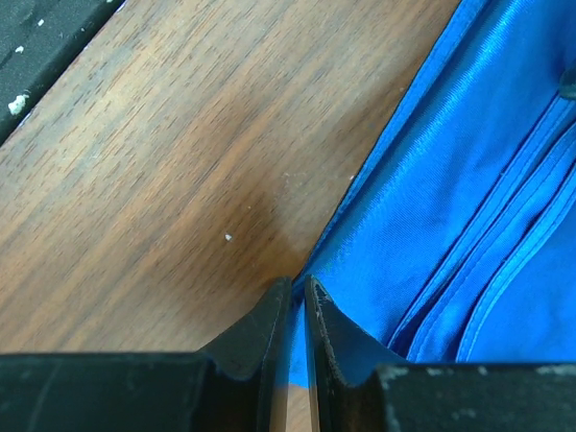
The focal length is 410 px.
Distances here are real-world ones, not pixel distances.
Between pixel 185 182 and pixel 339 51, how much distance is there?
0.219 ft

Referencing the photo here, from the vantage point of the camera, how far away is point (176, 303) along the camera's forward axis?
14.8 cm

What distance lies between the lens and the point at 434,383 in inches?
1.25

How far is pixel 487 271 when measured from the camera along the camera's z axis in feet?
0.537

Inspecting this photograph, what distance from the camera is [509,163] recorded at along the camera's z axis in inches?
6.05

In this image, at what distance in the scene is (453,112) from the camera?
0.144 m

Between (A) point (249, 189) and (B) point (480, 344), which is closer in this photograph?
(A) point (249, 189)

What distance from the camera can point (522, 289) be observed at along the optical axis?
0.169m

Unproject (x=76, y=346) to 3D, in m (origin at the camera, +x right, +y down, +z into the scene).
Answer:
(-0.075, 0.046, 0.145)

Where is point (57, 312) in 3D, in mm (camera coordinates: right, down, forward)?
(-79, 33, 140)

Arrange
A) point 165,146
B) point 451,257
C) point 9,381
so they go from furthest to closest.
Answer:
point 451,257
point 165,146
point 9,381

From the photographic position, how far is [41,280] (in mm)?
137

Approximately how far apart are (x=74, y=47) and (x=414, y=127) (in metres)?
0.111

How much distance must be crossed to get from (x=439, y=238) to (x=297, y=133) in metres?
0.068

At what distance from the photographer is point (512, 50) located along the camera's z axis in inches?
5.59

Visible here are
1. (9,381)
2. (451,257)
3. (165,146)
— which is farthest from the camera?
(451,257)

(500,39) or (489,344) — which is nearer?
(500,39)

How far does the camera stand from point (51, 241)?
0.135m

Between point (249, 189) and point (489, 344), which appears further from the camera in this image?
point (489, 344)

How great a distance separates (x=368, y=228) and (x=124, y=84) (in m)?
0.093

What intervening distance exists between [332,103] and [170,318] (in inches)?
3.75

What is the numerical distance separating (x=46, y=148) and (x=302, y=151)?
8.0 cm

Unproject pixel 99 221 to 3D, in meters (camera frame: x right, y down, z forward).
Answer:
(-0.062, 0.002, 0.136)
